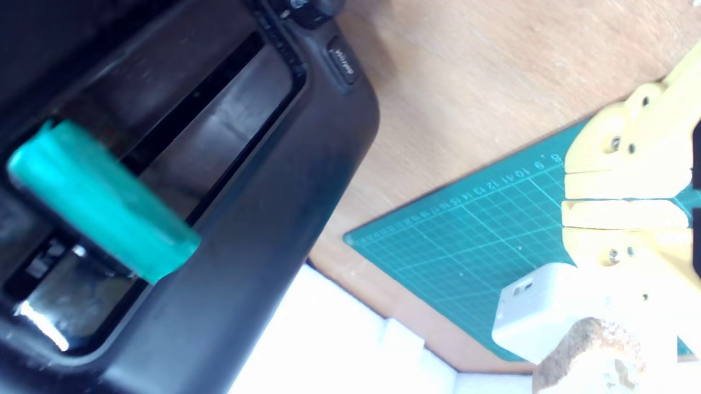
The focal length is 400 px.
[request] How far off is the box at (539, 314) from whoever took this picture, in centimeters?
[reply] 37.0
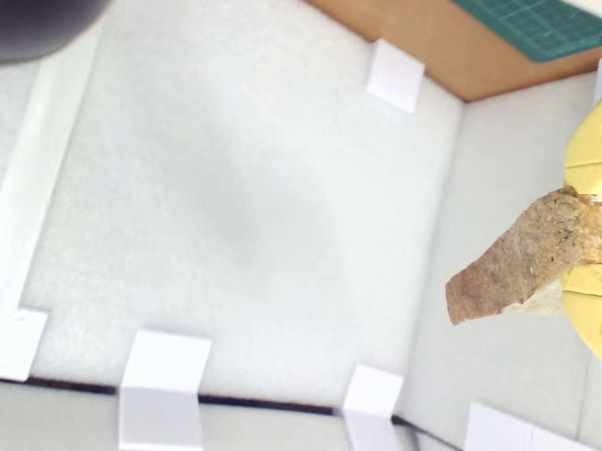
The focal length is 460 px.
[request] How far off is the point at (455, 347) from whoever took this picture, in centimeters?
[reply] 53.4
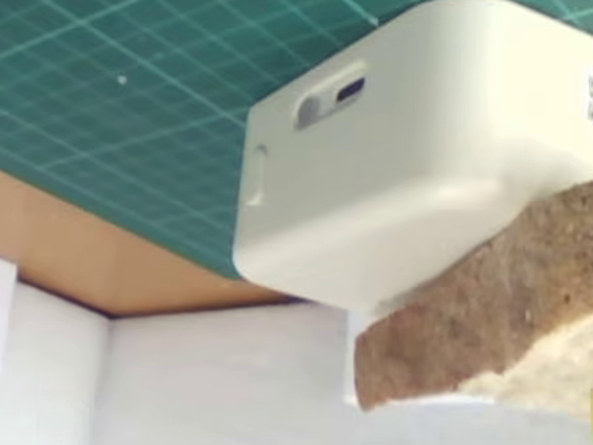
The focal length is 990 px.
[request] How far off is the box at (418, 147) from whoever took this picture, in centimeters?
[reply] 27.6
